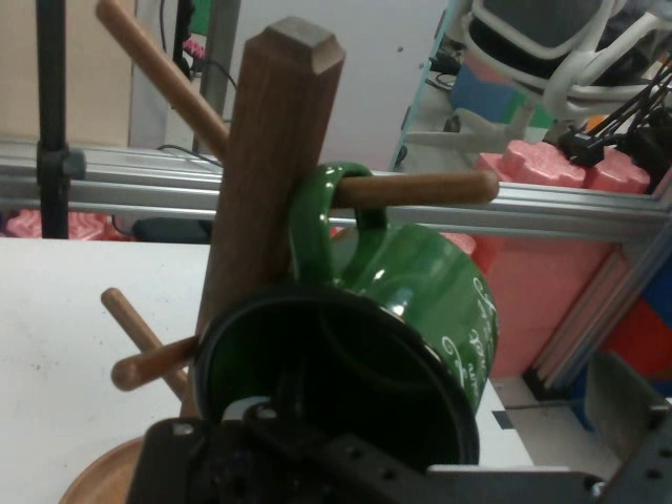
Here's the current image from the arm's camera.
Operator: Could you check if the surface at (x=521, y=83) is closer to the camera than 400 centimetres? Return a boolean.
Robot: true
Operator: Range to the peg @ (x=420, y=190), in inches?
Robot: 7.0 inches
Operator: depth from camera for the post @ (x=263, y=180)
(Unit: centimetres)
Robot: 19.5 centimetres
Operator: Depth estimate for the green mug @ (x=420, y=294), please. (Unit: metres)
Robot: 0.189 metres
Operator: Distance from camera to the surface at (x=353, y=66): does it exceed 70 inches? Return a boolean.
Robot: false
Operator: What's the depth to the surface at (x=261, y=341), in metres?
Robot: 0.216 metres
